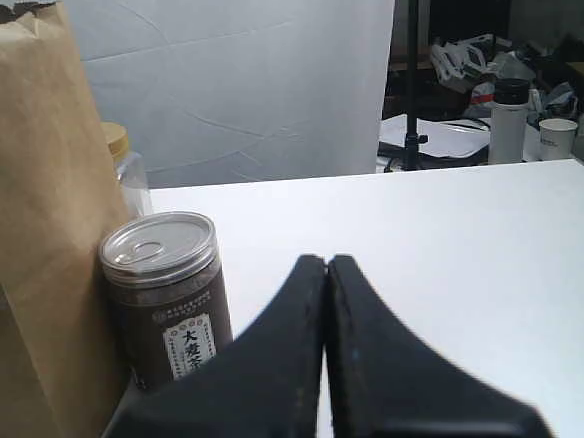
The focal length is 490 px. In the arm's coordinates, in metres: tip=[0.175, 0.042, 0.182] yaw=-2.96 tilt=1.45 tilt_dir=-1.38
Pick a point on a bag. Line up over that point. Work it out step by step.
Bag: pixel (44, 229)
Where the gripper would land: below the picture
Error right in the picture ≈ -0.149 m
Error up in the picture ≈ 0.132 m
Picture right, in the arm's axes = (cos(yaw), sin(yaw)) = (cos(-2.96), sin(-2.96)) = (-0.984, -0.181)
Picture up, in the arm's axes = (-sin(yaw), cos(yaw)) = (0.181, -0.984)
Move = error right × picture right + error up × picture up = -0.149 × (-0.984, -0.181) + 0.132 × (0.181, -0.984) = (0.171, -0.103) m
Goal = tip + move = (0.175, 0.042) + (0.171, -0.103) = (0.346, -0.061) m
Length of the move = √(0.171² + (-0.103)²) = 0.200 m
Lined up before moving (within 0.02 m)? 0.200 ≥ 0.02, so no
